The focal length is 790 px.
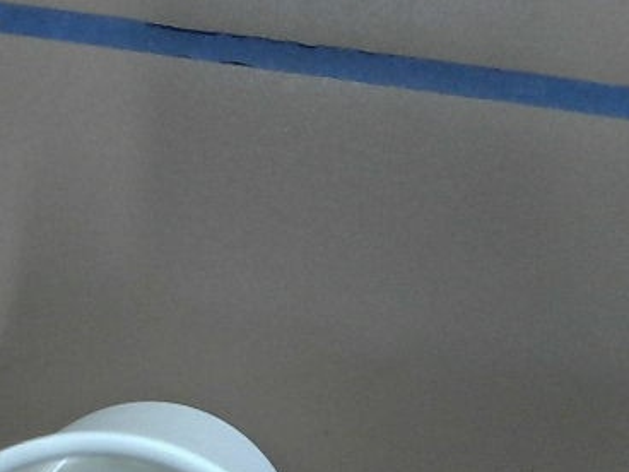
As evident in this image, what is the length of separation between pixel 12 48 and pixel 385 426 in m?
0.165

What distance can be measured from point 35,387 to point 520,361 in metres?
0.148

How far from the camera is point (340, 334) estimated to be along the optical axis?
0.243 metres

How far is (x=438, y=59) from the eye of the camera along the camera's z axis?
25.2 cm

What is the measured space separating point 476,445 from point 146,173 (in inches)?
5.13

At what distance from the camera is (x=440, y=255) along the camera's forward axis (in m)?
0.247

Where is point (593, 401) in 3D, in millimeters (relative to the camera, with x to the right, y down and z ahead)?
(84, 50, 246)

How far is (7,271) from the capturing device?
0.237m

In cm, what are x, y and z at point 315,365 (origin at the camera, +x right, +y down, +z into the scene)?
(0.0, 3.9, 24.1)

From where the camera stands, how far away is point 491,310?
0.809 feet

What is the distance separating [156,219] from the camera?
0.242 meters

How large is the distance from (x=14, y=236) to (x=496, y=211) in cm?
14.9

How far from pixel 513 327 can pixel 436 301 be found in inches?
0.96

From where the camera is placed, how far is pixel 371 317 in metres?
0.244

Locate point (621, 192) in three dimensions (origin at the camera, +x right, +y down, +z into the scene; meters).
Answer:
(0.093, -0.013, 0.252)

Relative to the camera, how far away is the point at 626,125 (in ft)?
0.833

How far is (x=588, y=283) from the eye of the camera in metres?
0.249
